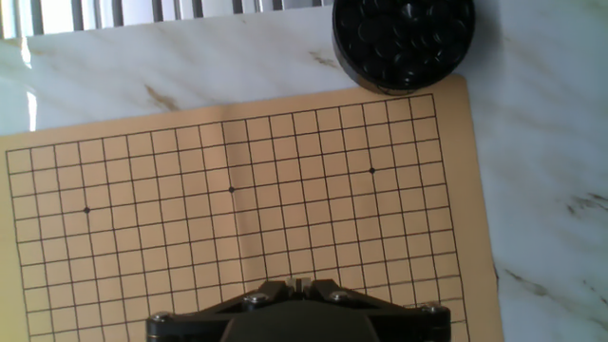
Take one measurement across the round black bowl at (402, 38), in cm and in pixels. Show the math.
Actual size ≈ 12.2 cm
Edges: (333, 47), (467, 47)
Apparent size = 467 - 333 = 134 px
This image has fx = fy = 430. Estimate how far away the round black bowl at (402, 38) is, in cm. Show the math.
Distance = focal length · actual size / apparent size = 430 · 12.2 / 134 = 39.1 cm
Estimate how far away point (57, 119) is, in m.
0.42
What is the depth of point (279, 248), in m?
0.42
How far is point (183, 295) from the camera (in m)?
0.42
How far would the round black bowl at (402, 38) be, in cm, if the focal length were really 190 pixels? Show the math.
Distance = focal length · actual size / apparent size = 190 · 12.2 / 134 = 17.3 cm
